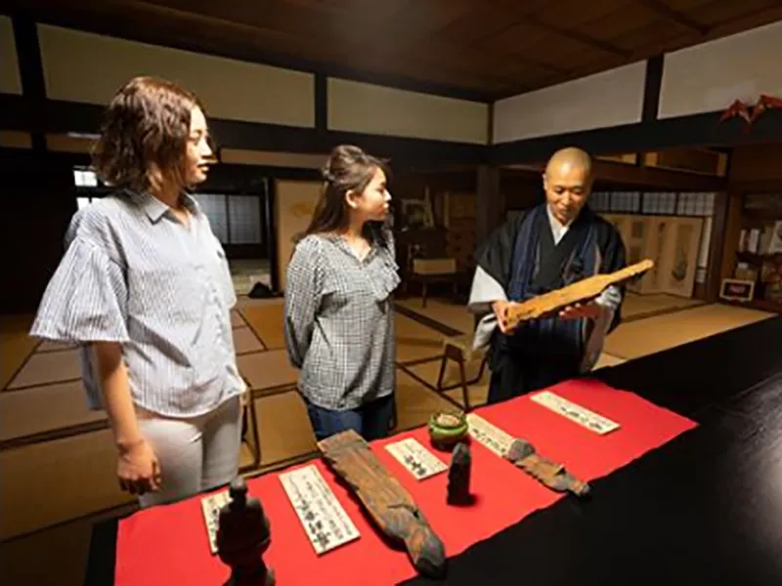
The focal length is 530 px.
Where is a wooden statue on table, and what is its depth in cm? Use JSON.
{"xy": [384, 500], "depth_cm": 96.9}
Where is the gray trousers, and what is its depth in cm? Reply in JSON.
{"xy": [194, 451], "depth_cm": 117.5}
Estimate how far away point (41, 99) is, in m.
2.156
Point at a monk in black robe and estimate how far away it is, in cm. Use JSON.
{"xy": [539, 272], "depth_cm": 167.6}
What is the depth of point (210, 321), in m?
1.192
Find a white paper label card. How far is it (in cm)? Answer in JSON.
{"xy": [575, 412], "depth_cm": 137.3}
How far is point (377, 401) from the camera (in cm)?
158.0
